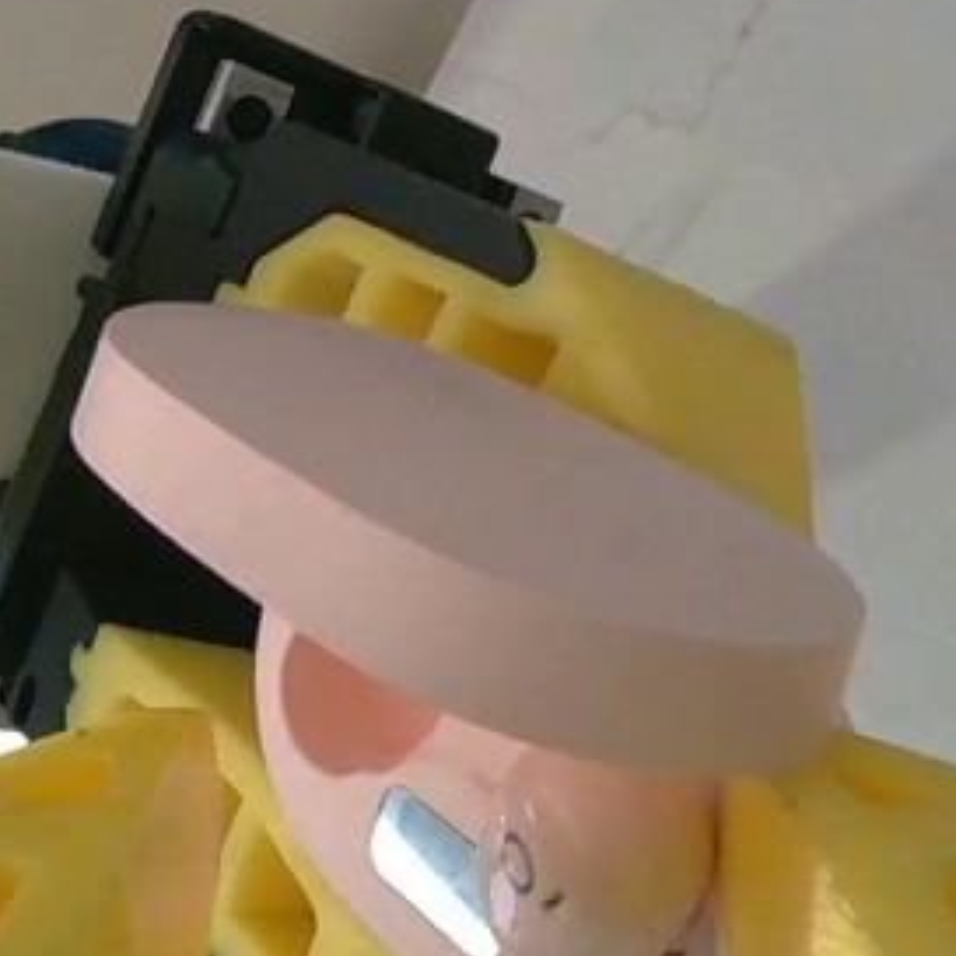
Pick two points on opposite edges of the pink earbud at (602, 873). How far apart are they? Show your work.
Actual size ~ 1.5 cm
Opposite edges: (477, 868), (708, 878)
Size in pixels = sqrt((708 - 477)**2 + (878 - 868)**2) = 231 px
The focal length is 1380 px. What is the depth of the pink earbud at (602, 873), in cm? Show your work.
Depth = focal length * actual size / size in pixels = 1380 * 1.5 / 231 = 9.0 cm
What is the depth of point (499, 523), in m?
0.08
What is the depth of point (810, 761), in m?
0.08
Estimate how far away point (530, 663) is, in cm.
7.2
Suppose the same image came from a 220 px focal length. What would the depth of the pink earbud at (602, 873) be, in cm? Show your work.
Depth = focal length * actual size / size in pixels = 220 * 1.5 / 231 = 1.4 cm
